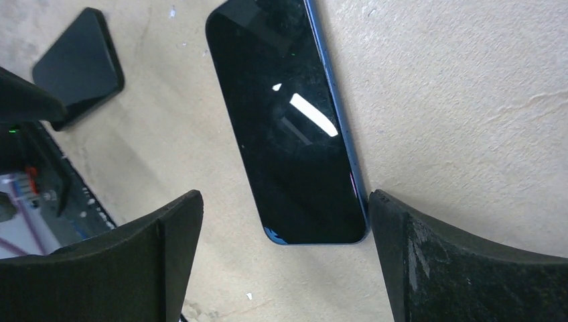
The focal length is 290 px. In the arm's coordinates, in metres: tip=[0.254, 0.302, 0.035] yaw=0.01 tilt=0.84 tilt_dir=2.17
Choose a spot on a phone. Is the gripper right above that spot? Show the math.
Phone: pixel (263, 33)
Spot straight below the gripper: (303, 186)
Offset right in the picture ≈ -0.024 m
Offset up in the picture ≈ 0.082 m
Picture right, in the arm's axes = (cos(yaw), sin(yaw)) = (cos(0.01), sin(0.01)) = (1.000, 0.010)
Picture up, in the arm's axes = (-sin(yaw), cos(yaw)) = (-0.010, 1.000)
Move = offset right × picture right + offset up × picture up = -0.024 × (1.000, 0.010) + 0.082 × (-0.010, 1.000) = (-0.025, 0.082) m
New position = tip + move = (0.254, 0.302) + (-0.025, 0.082) = (0.229, 0.384) m
Length of the move = √((-0.025)² + 0.082²) = 0.086 m
Lined up (within 0.02 m)? 0.086 ≥ 0.02, so no
